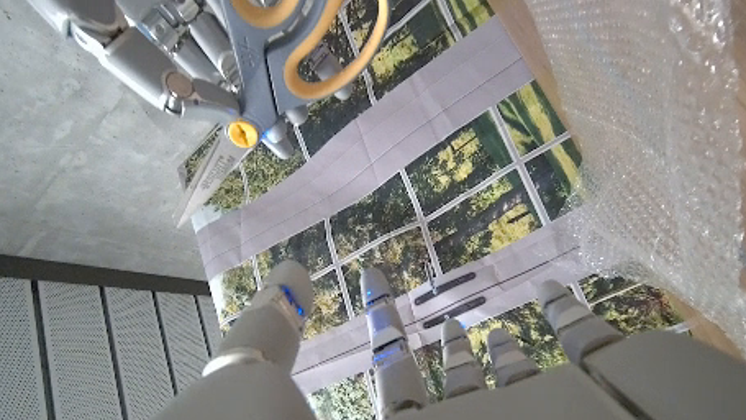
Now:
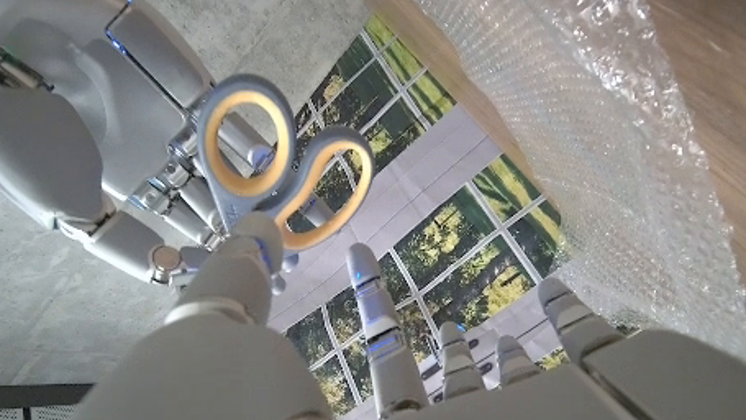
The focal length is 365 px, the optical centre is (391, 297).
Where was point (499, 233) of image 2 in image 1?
[515, 167]
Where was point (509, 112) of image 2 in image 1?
[547, 26]
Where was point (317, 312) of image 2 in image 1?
[320, 225]
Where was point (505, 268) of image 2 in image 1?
[515, 205]
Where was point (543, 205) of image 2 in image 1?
[566, 143]
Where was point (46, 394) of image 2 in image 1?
[52, 270]
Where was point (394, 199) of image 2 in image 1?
[411, 115]
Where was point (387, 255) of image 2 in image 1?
[397, 175]
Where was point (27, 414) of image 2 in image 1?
[35, 287]
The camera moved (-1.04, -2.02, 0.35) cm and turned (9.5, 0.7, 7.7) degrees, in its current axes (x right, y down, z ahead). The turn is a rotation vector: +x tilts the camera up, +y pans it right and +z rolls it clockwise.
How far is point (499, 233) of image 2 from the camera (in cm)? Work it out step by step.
Match in image 1: (515, 167)
Lens distortion: small, but non-square pixels can throw off triangulation
Depth by eye ≈ 67.0 cm
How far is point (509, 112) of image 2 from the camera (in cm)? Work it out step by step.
Match in image 1: (547, 26)
Lens distortion: small, but non-square pixels can throw off triangulation
Depth by eye ≈ 49.3 cm
